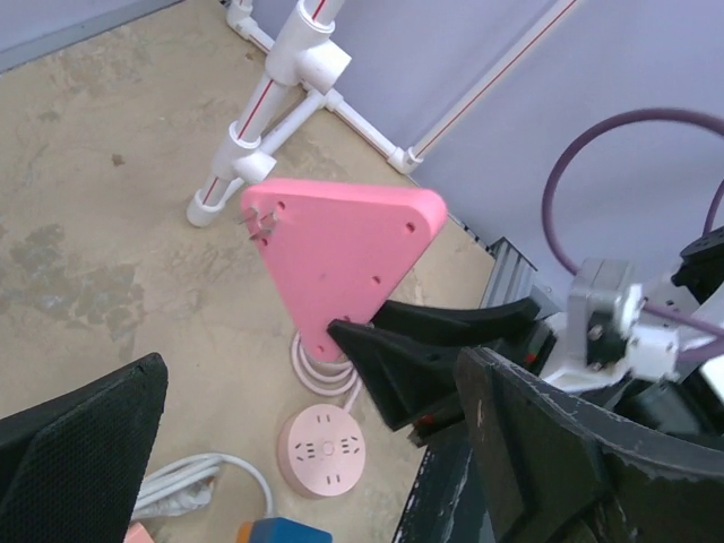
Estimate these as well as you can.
Which is at less depth: the point at (601, 234) or the point at (441, 397)? the point at (441, 397)
Would you say the point at (696, 306) sits under 66 centimetres away from the camera? yes
Can you tell how far the point at (146, 510) is from the camera? (Unit: cm) Roughly is fine. Don't use digits. forty-two centimetres
Depth reading at the point at (77, 455)? (Unit: cm) Roughly is fine. Don't use digits. nine centimetres
Guess how far the point at (640, 182) is from the lens. (Unit: cm) Roughly is fine. Don't use digits. seventy-nine centimetres
